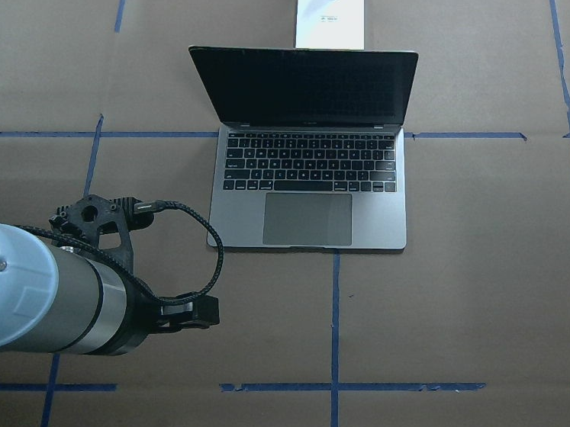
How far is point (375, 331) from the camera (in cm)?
78.5
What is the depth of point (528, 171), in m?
0.881
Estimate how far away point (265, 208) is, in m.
0.843
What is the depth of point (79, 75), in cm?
93.3
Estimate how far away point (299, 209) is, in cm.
83.6
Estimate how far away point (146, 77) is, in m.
0.933
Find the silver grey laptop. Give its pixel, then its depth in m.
(310, 150), 0.877 m
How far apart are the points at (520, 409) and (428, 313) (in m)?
0.180
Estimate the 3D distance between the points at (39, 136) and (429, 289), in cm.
68.9
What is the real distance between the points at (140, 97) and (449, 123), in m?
0.534
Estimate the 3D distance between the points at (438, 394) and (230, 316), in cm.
32.2
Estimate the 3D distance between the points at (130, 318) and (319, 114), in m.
0.526
